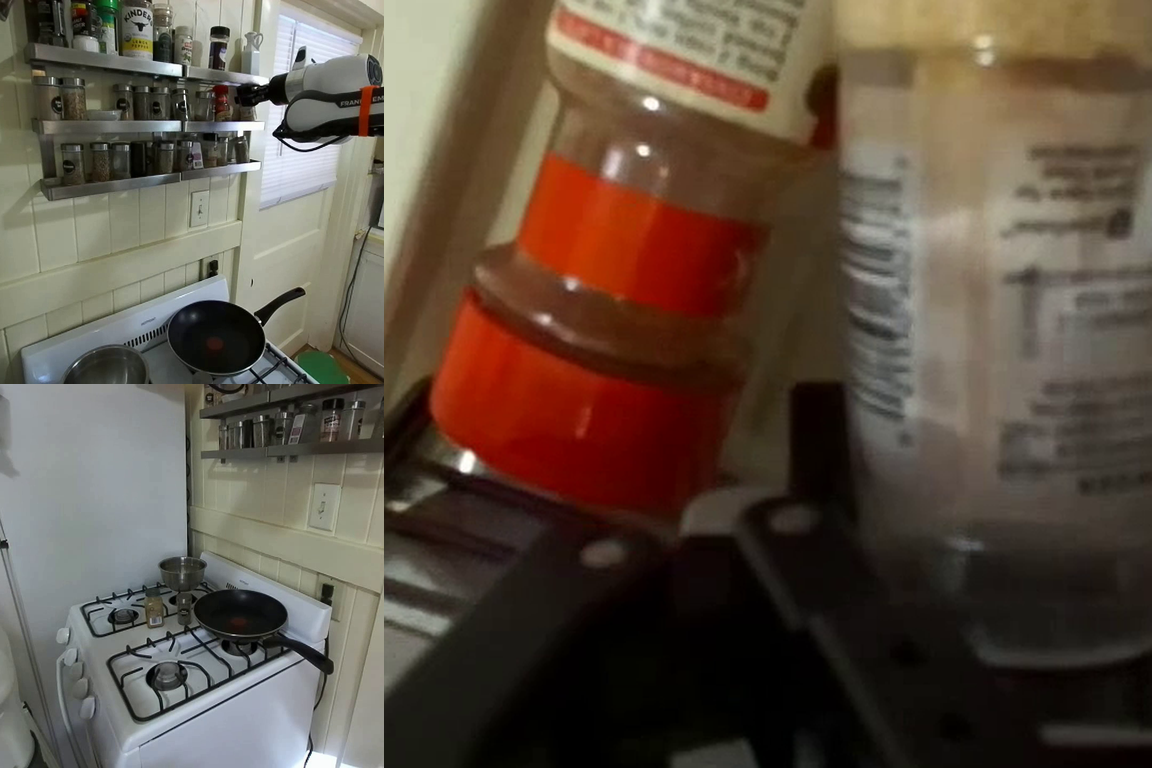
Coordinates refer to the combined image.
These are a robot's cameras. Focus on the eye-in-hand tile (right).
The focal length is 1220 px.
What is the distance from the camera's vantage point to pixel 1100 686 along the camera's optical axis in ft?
0.440

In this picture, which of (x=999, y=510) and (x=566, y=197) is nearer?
(x=999, y=510)

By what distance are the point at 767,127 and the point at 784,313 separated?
5.3 centimetres

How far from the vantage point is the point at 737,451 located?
0.220 metres

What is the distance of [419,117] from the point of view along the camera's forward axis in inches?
7.01

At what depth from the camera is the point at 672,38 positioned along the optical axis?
0.507ft

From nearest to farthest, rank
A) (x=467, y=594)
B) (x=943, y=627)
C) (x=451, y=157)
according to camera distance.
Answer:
(x=943, y=627) < (x=467, y=594) < (x=451, y=157)

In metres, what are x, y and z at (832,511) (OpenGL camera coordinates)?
(0.007, -0.013, -0.127)

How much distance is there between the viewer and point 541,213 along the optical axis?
16.7 centimetres

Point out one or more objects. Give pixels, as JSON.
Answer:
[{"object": "clear spice bottle", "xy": [1037, 292]}]

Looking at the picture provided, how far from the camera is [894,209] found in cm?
12.7

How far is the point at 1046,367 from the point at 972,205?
1.8 centimetres

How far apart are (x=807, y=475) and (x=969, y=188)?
3.8cm

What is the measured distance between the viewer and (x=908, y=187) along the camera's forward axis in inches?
4.90

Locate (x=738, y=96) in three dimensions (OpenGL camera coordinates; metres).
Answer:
(-0.004, 0.038, -0.159)

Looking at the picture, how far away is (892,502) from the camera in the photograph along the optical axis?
136 millimetres

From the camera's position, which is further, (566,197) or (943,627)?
(566,197)
